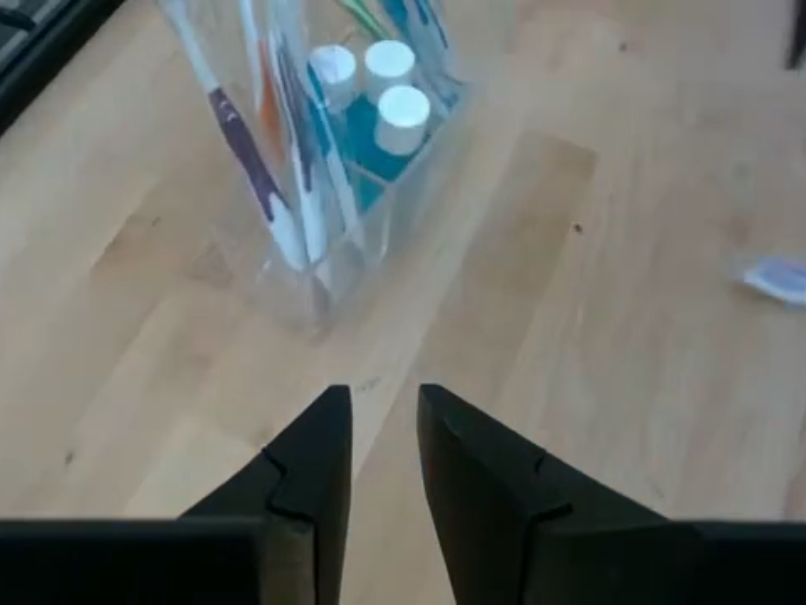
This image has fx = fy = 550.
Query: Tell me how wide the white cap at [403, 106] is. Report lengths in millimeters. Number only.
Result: 20
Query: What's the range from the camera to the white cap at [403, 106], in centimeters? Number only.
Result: 23.0
